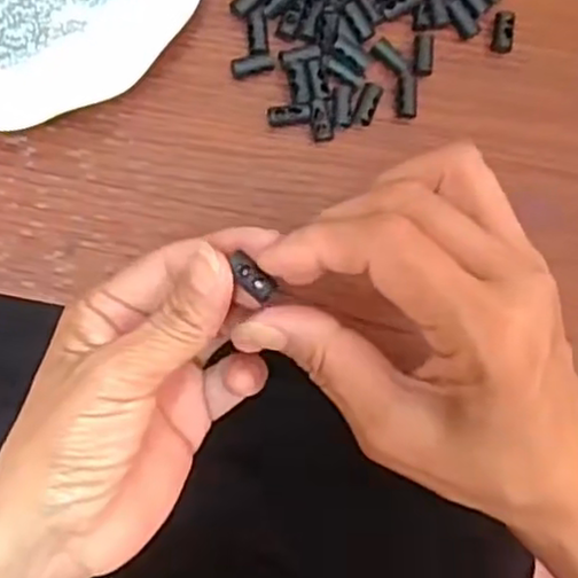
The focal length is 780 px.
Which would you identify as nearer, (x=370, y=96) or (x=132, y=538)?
(x=132, y=538)

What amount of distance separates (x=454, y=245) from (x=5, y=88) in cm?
19.5

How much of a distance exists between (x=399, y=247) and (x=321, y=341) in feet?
0.144

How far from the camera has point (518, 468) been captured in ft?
0.814

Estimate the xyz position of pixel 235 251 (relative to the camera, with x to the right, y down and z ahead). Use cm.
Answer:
(-1.8, -1.3, 26.3)

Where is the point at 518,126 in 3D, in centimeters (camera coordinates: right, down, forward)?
(11.0, -7.8, 37.8)

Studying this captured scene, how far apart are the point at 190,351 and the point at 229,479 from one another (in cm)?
20.0

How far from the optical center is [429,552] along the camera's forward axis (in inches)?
18.09

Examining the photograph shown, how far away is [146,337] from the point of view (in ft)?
0.839

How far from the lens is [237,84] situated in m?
0.344

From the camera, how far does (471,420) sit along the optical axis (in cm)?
23.8

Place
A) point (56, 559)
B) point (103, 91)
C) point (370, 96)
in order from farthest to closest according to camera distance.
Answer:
point (370, 96)
point (103, 91)
point (56, 559)

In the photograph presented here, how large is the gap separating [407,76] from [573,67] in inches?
3.63

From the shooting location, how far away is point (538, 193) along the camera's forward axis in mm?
374

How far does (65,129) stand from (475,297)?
202mm

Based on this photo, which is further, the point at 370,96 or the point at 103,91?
the point at 370,96

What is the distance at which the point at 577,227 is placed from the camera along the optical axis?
0.373 metres

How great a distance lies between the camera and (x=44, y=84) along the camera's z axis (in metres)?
0.312

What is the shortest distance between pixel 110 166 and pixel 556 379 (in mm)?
202

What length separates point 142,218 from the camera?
0.340 meters

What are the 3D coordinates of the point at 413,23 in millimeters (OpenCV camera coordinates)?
(58, -123, 358)

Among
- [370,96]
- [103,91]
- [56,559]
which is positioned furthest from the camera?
[370,96]
